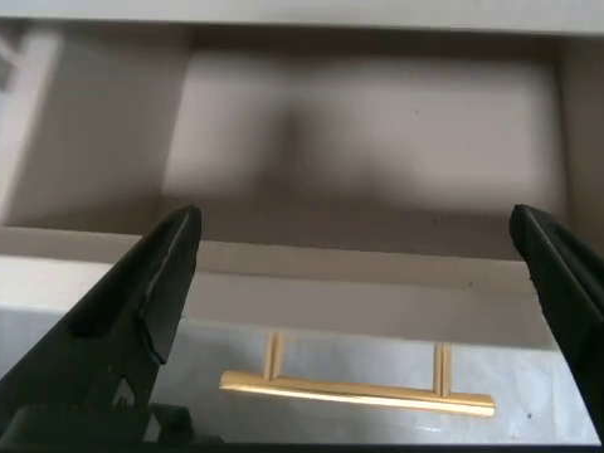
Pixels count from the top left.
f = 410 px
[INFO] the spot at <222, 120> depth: 36.4 centimeters
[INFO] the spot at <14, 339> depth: 71.6 centimeters
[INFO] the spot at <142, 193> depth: 32.7 centimeters
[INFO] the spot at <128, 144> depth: 30.6 centimeters
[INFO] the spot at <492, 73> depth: 34.2 centimeters
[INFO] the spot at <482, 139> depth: 33.2 centimeters
